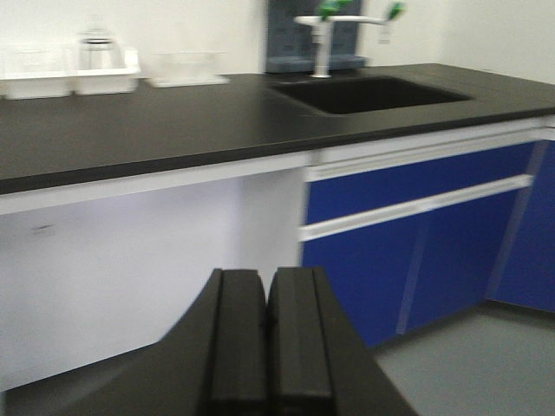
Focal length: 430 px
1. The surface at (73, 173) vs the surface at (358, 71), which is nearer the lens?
The surface at (73, 173).
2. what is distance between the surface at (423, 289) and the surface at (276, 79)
0.78 meters.
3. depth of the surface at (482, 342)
1.34 meters.
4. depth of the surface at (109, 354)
1.17 meters.
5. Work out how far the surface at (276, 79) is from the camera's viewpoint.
1.34 meters.
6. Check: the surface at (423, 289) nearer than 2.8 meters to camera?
Yep.
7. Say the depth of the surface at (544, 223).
1.31 meters.
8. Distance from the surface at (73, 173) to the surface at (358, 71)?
1.12 meters.
